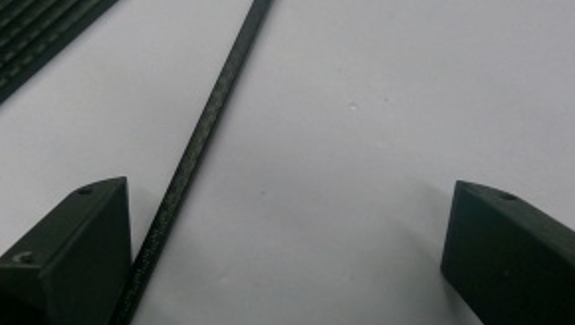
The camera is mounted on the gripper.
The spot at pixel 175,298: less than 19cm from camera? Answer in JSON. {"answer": true}
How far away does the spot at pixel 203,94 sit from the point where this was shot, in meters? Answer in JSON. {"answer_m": 0.12}
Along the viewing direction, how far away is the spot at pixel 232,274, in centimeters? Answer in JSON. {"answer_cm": 10}
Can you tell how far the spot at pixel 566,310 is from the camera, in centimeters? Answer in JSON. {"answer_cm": 7}
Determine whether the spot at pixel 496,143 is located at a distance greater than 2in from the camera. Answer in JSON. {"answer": true}
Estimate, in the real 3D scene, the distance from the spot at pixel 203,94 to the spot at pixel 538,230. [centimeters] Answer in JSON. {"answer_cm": 9}
